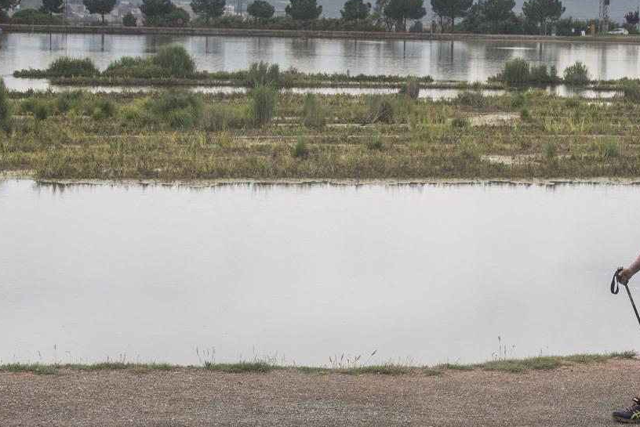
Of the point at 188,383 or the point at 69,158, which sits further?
the point at 69,158

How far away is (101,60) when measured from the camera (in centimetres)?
7064

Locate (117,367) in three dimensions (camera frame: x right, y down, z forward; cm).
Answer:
(-159, 120, 961)

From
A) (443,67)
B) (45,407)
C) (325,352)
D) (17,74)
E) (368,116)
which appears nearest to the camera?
(45,407)

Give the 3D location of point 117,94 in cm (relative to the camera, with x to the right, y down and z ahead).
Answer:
(-704, -418, 4173)

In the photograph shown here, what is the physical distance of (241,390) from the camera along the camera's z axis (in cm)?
899

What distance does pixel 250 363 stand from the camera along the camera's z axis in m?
9.80

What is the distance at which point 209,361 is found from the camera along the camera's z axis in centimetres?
1043

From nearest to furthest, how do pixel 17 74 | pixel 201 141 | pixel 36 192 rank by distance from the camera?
pixel 36 192, pixel 201 141, pixel 17 74

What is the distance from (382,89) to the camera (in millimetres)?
47063

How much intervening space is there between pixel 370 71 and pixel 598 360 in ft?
178

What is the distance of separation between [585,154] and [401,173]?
15.9 ft

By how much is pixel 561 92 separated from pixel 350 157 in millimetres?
23671

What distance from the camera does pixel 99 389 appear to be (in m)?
8.95

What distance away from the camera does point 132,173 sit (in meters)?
22.6

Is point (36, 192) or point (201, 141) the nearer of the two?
point (36, 192)

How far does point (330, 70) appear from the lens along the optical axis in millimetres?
63724

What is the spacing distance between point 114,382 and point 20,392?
684mm

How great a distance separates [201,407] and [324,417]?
89 centimetres

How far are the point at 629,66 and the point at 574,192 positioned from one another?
58589 millimetres

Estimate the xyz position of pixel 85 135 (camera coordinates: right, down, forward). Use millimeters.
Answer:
(-5512, -1870, 28342)

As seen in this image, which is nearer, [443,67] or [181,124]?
[181,124]

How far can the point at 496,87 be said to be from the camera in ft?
162
